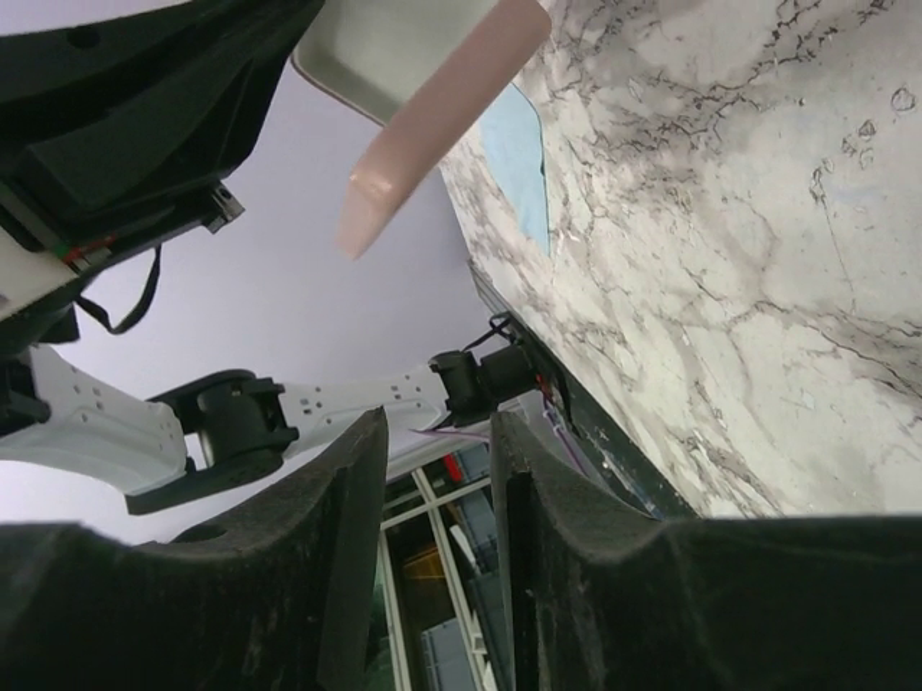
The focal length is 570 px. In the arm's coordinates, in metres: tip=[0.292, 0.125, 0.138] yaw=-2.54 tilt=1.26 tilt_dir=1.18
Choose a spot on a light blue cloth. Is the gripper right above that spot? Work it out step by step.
Light blue cloth: pixel (510, 123)
Spot straight below the gripper: (858, 248)
Error right in the picture ~ -0.186 m
Error up in the picture ~ -0.236 m (measured in the arm's xy plane; from this camera angle, the point appears above the landing spot)
Picture right, in the arm's axes = (cos(yaw), sin(yaw)) = (cos(-2.54), sin(-2.54)) = (-0.824, -0.566)
Picture up, in the arm's axes = (-sin(yaw), cos(yaw)) = (0.566, -0.824)
Move = error right * picture right + error up * picture up = -0.186 * (-0.824, -0.566) + (-0.236) * (0.566, -0.824) = (0.020, 0.300) m
New position = tip + move = (0.292, 0.125) + (0.020, 0.300) = (0.312, 0.425) m
Distance to move = sqrt(0.020**2 + 0.300**2) = 0.301 m
Lined up (within 0.02 m)? 0.301 >= 0.02, so no
